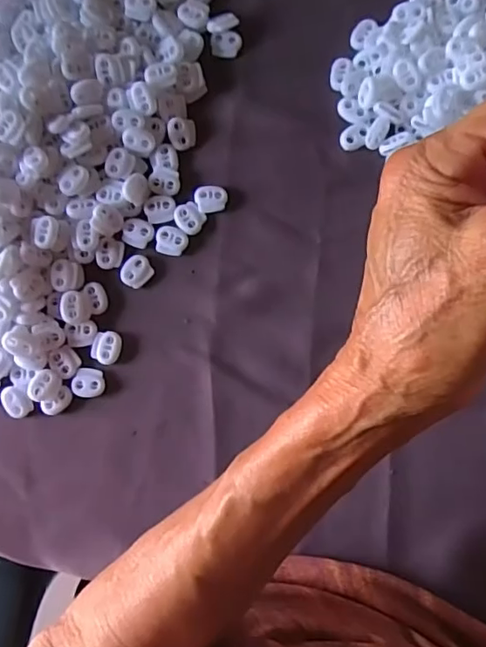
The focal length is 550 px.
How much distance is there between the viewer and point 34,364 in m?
0.364

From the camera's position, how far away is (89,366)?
371mm

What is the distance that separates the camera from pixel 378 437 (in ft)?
0.609

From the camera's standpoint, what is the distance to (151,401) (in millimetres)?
369

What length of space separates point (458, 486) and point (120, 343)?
238 mm

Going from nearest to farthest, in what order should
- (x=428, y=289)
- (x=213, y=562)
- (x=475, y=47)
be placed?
(x=428, y=289) < (x=213, y=562) < (x=475, y=47)

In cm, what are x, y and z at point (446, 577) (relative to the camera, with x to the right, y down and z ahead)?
(12.6, 15.8, 34.4)

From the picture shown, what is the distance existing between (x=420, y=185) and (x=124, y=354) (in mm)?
254

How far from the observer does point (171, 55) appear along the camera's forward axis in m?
0.373

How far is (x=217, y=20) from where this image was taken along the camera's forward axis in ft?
1.251

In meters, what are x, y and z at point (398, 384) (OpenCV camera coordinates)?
(0.048, 0.019, 0.171)

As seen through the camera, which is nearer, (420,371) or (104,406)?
(420,371)

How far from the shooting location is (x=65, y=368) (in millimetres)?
369

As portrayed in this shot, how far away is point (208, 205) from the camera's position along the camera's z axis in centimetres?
37.3

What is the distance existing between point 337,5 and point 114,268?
0.243 meters

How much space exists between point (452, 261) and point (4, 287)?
29.6cm

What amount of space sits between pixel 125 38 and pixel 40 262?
164 millimetres

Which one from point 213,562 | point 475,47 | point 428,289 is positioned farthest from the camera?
point 475,47

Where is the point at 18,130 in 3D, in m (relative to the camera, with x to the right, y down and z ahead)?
(-0.147, -0.127, 0.357)

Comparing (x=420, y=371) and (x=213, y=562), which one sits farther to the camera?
(x=213, y=562)

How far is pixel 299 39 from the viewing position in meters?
0.387

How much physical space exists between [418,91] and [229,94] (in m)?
0.128

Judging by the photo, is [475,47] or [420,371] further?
[475,47]
